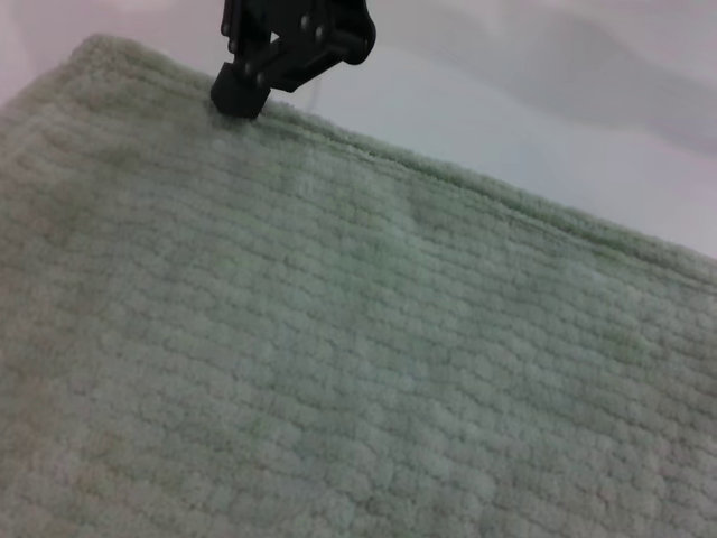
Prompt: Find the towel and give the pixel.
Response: (337, 359)

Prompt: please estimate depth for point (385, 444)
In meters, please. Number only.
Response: 0.230

